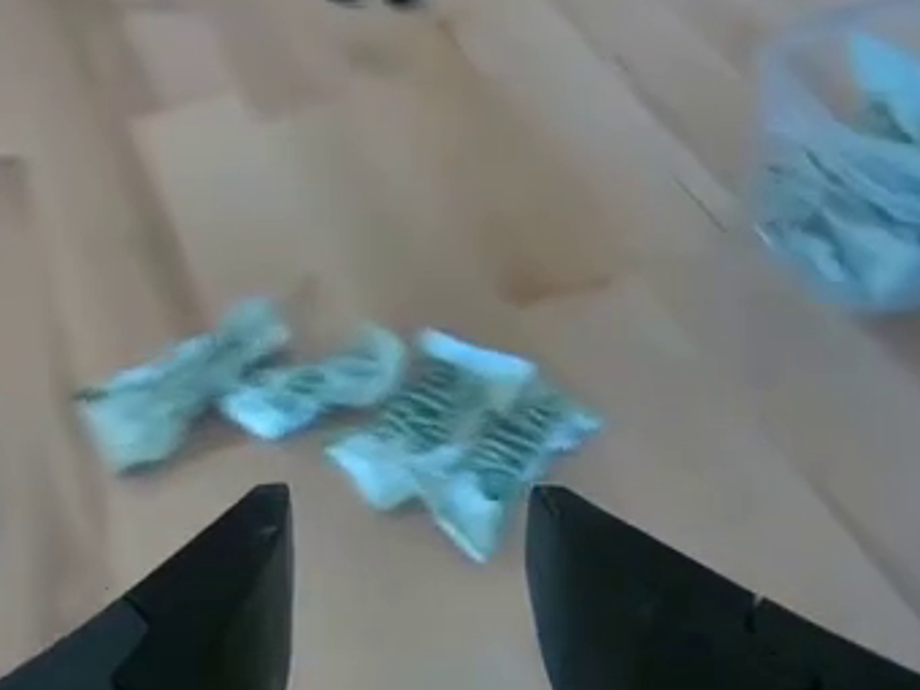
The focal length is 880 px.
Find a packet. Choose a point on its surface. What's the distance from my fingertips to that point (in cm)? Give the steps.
Where the fingertips would meet: at (414, 525), depth ≈ 11.0 cm
Packet: at (280, 401), depth ≈ 24.1 cm
Ahead = object depth - fingertip depth = 24.1 - 11.0 = 13.1 cm
Right of the fingertips ≈ -2.5 cm
Down from the fingertips ≈ -1.1 cm
Straight-line distance = sqrt(ahead^2 + right^2 + down^2) = sqrt(13.1^2 + (-2.5)^2 + (-1.1)^2) = 13.4 cm
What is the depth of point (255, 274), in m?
0.283
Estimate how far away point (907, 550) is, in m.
0.214
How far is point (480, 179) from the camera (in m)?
0.304
